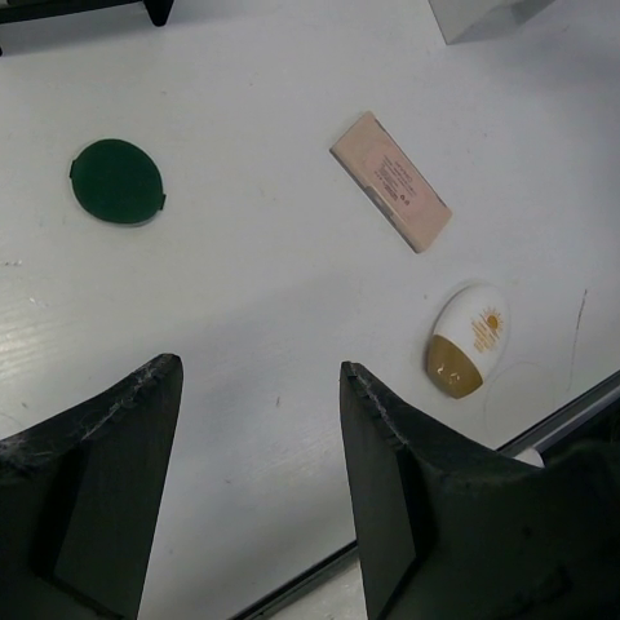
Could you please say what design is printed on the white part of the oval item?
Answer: A golden sun with lettering
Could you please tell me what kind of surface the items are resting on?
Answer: They are resting on a smooth white surface with a few scuffs and marks.
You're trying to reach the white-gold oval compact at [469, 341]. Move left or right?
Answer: Right.
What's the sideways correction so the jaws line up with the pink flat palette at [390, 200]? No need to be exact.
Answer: Right: 3in.
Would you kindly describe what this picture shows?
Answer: Dark gripper fingers reach over a white surface holding a dark green round item, a flat pink rectangular item and a white and gold oval bottle or case, with parts of other objects at the edges.
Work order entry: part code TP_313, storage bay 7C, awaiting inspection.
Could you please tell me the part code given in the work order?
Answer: TP_313
